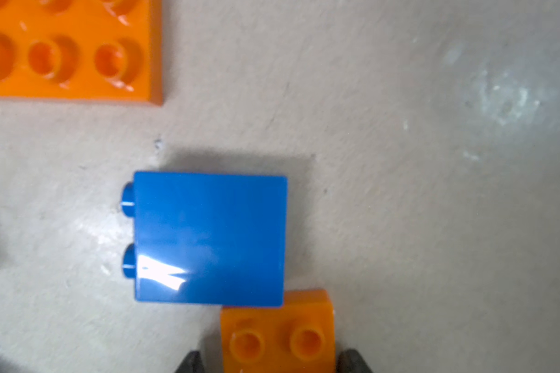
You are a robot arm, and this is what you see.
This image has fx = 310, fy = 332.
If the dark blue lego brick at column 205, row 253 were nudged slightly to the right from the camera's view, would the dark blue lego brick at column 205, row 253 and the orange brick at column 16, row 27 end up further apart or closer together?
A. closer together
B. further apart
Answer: B
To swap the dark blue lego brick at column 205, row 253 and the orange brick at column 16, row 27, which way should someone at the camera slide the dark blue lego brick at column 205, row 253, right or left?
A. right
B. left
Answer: B
